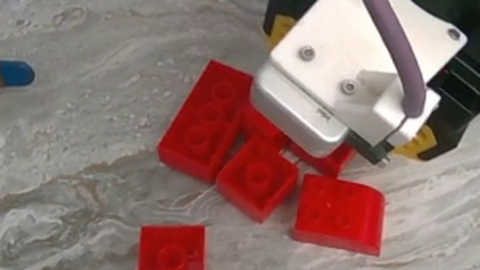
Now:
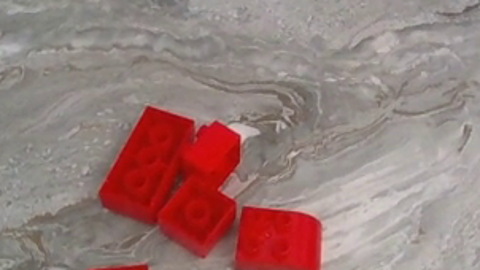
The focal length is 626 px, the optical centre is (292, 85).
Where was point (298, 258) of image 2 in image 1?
[358, 231]
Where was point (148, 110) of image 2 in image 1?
[211, 64]
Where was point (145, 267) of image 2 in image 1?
[201, 228]
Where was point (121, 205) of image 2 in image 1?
[179, 162]
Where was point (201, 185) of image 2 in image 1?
[262, 147]
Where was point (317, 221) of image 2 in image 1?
[380, 195]
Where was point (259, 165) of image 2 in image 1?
hidden
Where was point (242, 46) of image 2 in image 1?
hidden
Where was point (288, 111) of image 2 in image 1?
hidden
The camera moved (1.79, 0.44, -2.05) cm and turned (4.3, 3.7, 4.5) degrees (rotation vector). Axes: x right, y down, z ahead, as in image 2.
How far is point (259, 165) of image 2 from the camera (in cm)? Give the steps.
Same point in image 1: hidden, so can't triangulate
Estimated depth ≈ 38.9 cm
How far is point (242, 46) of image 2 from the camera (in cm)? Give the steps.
Same point in image 1: hidden, so can't triangulate
Estimated depth ≈ 44.6 cm
